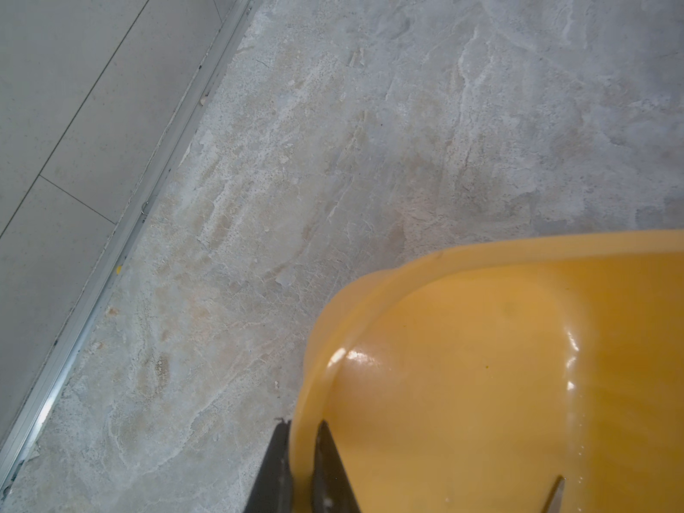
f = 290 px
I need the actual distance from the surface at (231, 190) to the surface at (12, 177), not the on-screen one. 6.6 inches
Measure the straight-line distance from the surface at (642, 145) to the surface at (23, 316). 21.0 inches
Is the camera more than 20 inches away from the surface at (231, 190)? No
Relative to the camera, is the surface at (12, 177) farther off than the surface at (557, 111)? No
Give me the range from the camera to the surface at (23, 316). 8.7 inches
